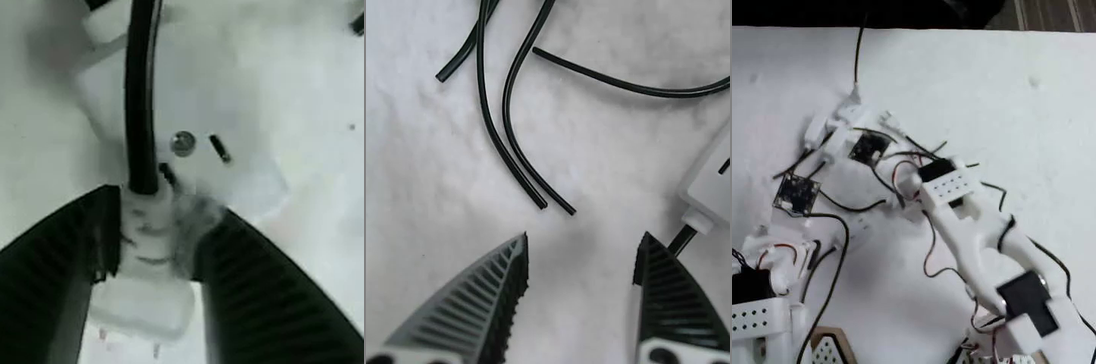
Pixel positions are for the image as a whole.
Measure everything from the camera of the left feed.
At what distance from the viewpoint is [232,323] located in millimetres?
98

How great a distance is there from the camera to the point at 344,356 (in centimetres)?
8.8

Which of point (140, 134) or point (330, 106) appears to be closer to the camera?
point (140, 134)

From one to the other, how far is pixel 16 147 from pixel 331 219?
8.2 centimetres

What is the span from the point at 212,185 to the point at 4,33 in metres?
0.058

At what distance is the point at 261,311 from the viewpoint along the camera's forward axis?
0.099 meters

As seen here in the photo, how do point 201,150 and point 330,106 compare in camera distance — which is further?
point 330,106

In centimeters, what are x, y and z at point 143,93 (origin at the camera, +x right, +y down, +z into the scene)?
(-0.8, -1.8, 11.7)

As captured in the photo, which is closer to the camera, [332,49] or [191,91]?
[191,91]

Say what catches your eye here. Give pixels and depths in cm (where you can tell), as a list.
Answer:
- small white two-prong plug (143,307): 13.3 cm
- black cord (146,12)
- white plastic outlet block (240,164): 12.8 cm

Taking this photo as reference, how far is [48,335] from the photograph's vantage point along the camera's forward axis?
0.092 meters

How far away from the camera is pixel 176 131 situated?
124 mm

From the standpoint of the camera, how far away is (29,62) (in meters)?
0.135

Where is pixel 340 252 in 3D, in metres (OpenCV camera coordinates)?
(0.042, 0.018, 0.162)

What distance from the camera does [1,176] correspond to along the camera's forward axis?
143 millimetres

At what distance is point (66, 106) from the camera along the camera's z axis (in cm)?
13.9
